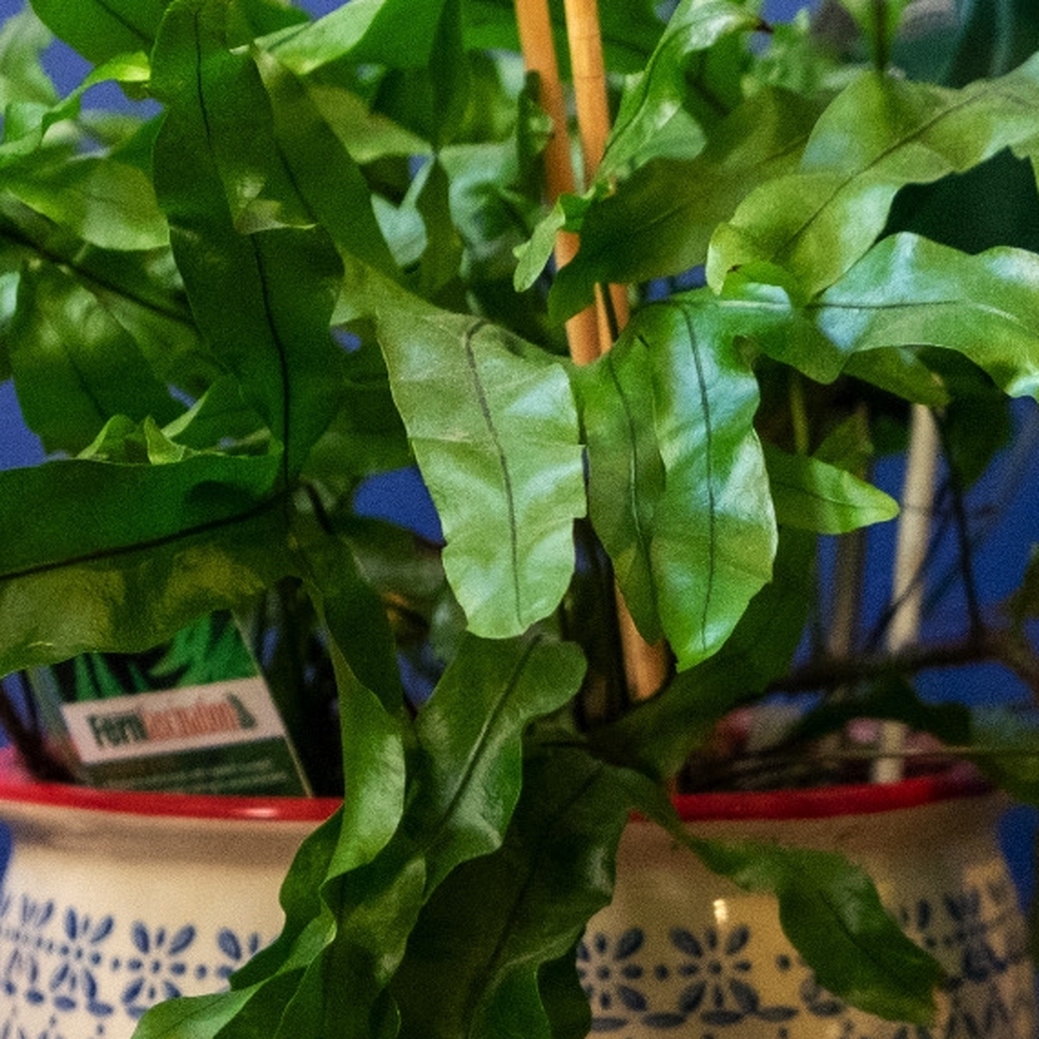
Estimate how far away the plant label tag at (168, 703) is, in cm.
87.2
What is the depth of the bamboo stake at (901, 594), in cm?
96.1
